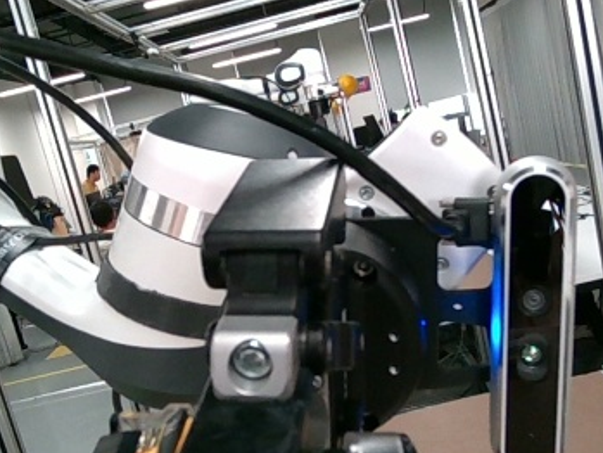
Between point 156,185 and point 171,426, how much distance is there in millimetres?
139

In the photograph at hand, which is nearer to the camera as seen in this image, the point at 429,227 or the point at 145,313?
the point at 429,227

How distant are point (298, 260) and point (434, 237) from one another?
3.30 inches

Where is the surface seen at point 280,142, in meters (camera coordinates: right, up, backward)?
(-0.008, 0.032, -0.262)

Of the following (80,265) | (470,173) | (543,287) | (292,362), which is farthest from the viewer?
(80,265)

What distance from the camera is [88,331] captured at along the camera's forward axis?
31.3 centimetres

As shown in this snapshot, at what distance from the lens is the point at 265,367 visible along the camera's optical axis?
14.8 cm

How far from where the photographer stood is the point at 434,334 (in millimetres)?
247

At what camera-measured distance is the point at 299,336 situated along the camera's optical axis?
0.156 m

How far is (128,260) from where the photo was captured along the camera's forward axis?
29.5 centimetres

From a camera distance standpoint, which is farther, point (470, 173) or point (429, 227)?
point (470, 173)

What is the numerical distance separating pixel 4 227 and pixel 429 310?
0.240 meters

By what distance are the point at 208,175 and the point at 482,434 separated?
95.8 cm

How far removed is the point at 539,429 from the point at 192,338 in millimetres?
145

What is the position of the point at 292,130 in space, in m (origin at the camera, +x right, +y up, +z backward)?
(-0.003, 0.029, -0.208)

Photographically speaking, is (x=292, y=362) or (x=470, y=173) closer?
(x=292, y=362)

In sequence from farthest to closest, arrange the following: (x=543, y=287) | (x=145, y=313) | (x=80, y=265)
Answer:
(x=80, y=265)
(x=145, y=313)
(x=543, y=287)

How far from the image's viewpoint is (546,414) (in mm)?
222

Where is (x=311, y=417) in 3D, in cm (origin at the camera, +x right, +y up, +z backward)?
(0.2, -4.4, -15.3)

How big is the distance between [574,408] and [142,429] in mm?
1085

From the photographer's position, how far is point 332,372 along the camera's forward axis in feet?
0.561

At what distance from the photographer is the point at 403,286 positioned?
9.48 inches

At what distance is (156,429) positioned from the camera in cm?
16.4
